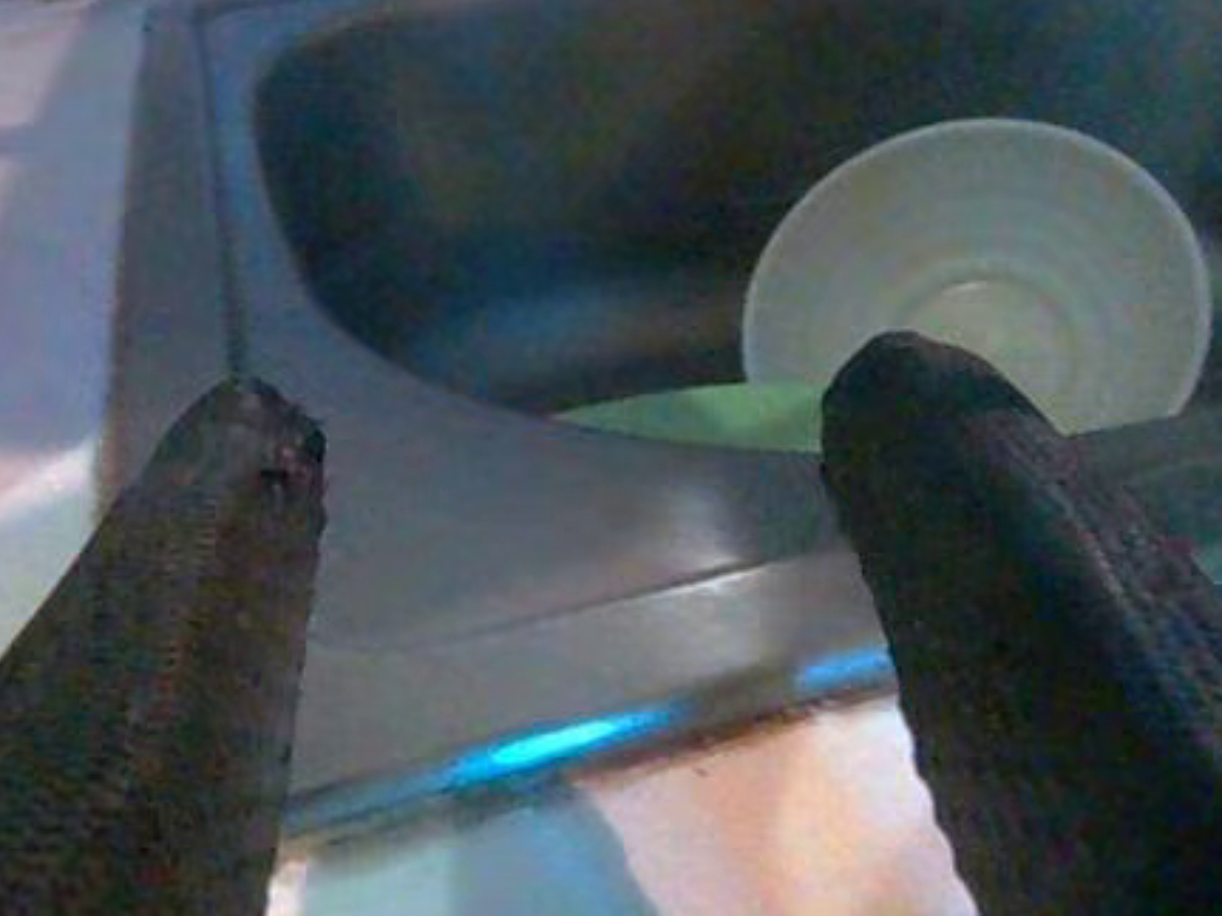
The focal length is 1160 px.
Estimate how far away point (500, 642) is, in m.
0.142
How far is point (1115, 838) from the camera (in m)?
0.064
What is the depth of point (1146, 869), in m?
0.061
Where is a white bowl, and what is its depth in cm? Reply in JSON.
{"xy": [976, 270], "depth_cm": 47.0}
